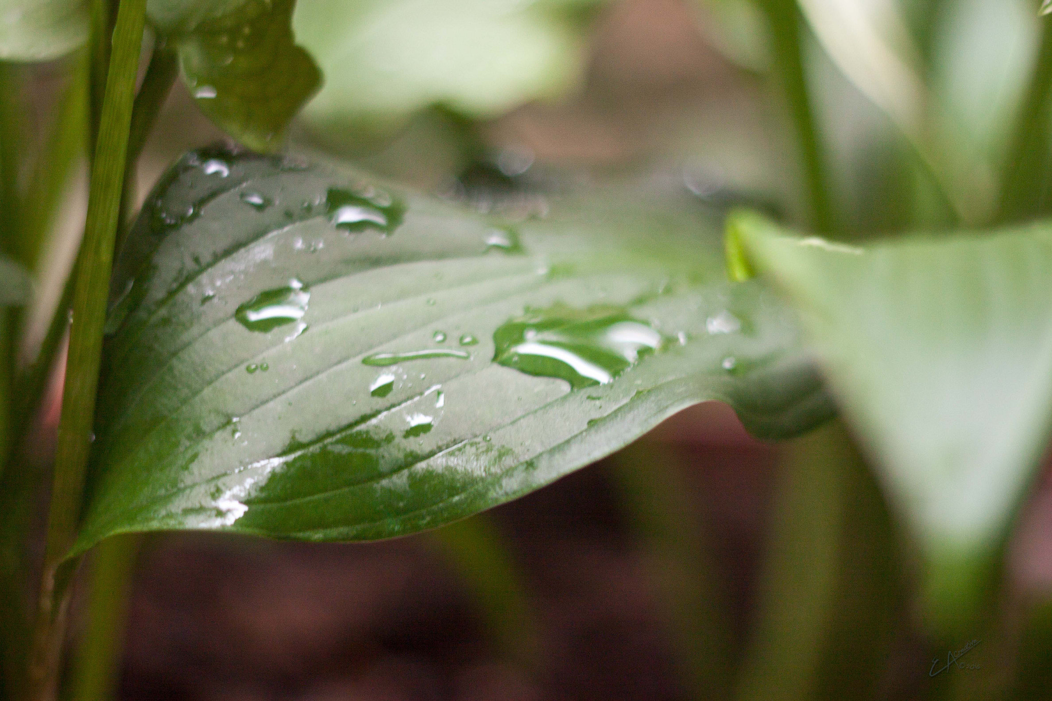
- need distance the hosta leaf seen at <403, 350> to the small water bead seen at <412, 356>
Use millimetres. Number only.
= 2
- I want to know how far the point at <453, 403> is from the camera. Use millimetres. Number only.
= 129
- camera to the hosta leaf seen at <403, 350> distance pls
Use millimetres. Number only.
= 136
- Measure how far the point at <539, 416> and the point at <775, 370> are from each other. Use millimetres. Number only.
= 44
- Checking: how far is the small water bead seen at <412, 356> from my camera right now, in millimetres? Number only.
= 134
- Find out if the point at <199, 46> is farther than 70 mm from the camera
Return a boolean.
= True
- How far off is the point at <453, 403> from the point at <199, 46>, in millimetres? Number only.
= 73
